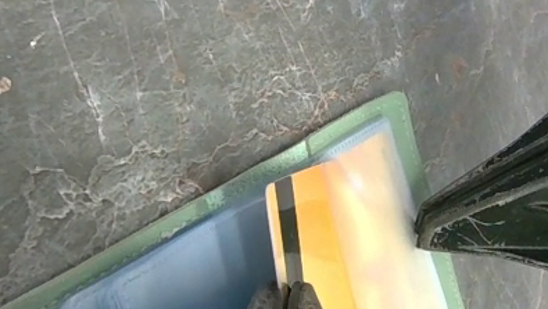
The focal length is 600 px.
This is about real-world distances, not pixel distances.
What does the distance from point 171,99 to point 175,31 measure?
18 millimetres

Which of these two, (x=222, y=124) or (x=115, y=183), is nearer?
(x=115, y=183)

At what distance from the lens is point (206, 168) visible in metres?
0.15

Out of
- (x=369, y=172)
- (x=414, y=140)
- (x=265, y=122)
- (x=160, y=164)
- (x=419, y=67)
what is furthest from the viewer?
(x=419, y=67)

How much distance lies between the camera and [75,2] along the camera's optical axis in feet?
0.44

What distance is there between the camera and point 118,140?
13.5 centimetres

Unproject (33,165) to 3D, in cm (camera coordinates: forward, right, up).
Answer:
(11.9, -4.7, -0.2)

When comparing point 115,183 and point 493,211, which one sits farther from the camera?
point 493,211

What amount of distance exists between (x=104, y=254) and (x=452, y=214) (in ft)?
0.38

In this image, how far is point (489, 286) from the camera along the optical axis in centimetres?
27.0

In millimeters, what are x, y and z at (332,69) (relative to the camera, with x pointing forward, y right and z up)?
(201, 19, 27)

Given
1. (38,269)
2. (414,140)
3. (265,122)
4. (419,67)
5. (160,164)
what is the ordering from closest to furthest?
(38,269) < (160,164) < (265,122) < (414,140) < (419,67)

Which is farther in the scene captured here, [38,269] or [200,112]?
[200,112]

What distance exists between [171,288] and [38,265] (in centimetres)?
3.1

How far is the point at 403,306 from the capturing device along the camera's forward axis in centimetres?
19.7

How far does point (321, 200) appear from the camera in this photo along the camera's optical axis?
0.18 meters

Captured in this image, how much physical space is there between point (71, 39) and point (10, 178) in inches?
1.31

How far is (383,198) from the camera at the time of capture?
0.663 feet

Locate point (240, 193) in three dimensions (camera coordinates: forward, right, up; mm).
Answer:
(160, -9, -11)

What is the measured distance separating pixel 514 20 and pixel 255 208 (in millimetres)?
253

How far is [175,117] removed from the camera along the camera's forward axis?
0.15 metres

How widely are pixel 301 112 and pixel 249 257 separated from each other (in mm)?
53

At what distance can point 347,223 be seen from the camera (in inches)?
7.28
